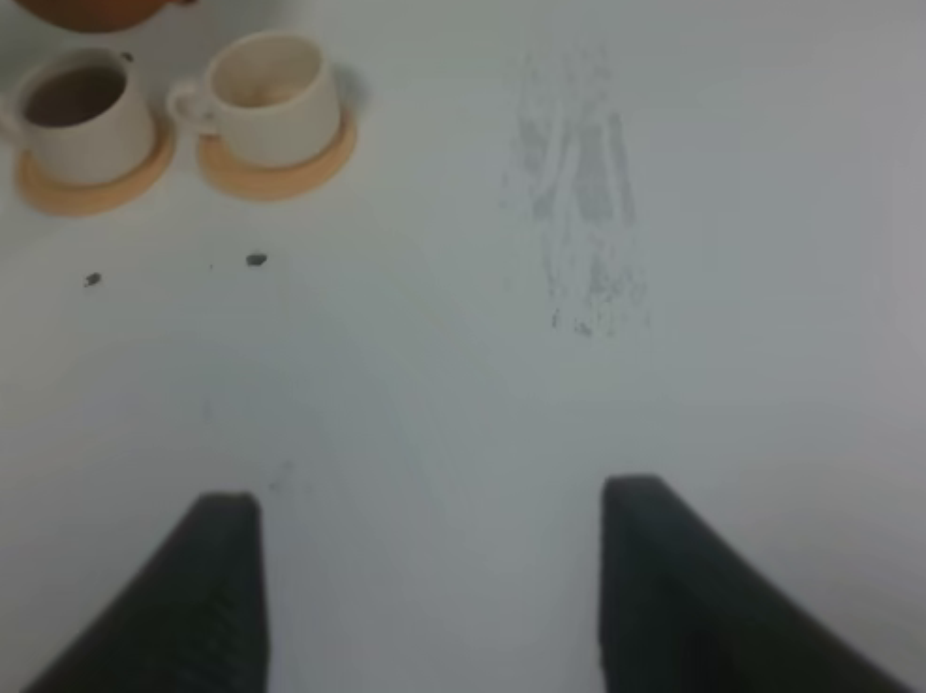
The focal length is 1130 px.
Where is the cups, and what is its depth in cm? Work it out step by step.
Pixel: (81, 117)
Opposite edges: (39, 66), (110, 179)
Size in the image = sqrt((110 - 39)**2 + (179 - 66)**2) = 133 px
Physical size ~ 6.1 cm
Depth = focal length * physical size / size in the image = 1130 * 6.1 / 133 = 51.8 cm
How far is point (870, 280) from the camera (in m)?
0.43
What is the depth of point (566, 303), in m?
0.44
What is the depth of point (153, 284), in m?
0.48
